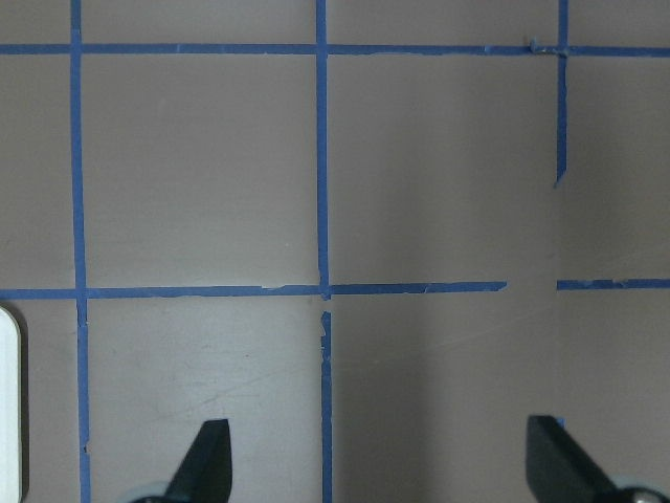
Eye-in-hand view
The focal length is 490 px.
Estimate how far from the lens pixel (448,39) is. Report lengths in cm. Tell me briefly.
The distance from the camera to pixel (448,39) is 48.6 cm.
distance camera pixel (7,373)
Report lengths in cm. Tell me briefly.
The camera is separated from pixel (7,373) by 47.3 cm.
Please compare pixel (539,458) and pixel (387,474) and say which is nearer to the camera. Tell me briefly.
Of pixel (539,458) and pixel (387,474), the lower depth value goes to pixel (539,458).
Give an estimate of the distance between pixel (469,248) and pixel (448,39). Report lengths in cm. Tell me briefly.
Pixel (469,248) and pixel (448,39) are 21.1 cm apart.
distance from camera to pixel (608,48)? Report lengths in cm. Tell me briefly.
Measured from the camera, pixel (608,48) is 49.2 cm away.
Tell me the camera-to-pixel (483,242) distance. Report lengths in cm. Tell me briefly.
Pixel (483,242) lies at roughly 49.2 cm from the camera.
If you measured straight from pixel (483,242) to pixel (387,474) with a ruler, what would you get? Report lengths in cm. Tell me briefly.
The real-world distance between pixel (483,242) and pixel (387,474) is approximately 25.4 cm.
